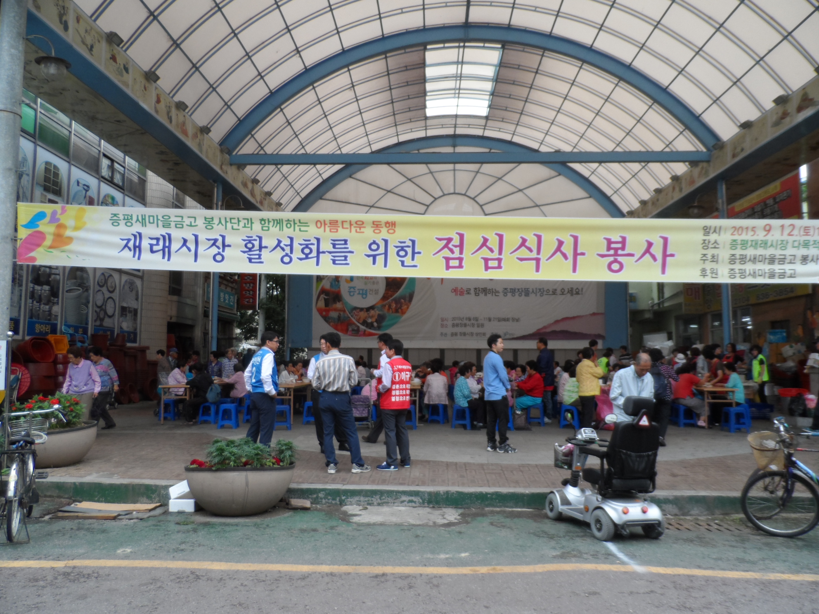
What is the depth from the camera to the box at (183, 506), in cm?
599.5
